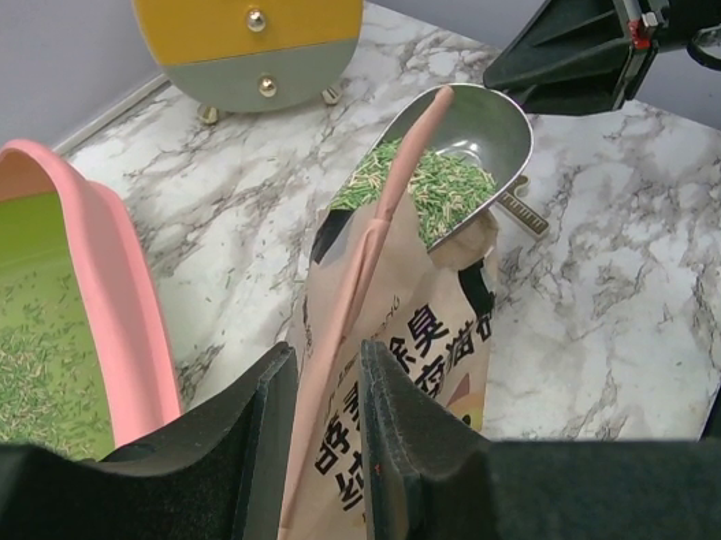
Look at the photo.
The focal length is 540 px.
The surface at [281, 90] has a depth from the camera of 62.5 cm.
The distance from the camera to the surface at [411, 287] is 25.7 cm.
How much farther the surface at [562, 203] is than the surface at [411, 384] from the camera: 47.1 cm.
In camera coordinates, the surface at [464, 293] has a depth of 29.2 cm.
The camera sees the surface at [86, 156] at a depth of 63.3 cm.
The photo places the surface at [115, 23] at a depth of 64.7 cm.
